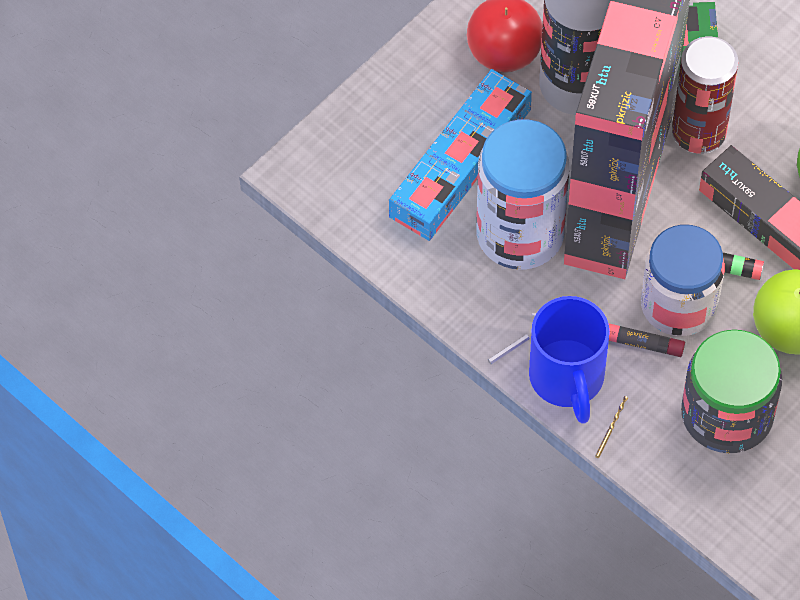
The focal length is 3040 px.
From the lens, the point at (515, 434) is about 12.4 feet away.
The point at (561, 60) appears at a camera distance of 9.4 feet.
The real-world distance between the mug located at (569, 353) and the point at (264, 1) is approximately 4.5 feet.
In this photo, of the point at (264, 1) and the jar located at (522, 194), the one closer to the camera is the jar located at (522, 194).
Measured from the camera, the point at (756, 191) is 9.4 feet away.
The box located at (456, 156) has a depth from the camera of 9.5 feet.
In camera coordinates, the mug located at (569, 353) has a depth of 9.3 feet.
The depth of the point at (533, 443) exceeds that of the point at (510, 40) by 2.8 feet.
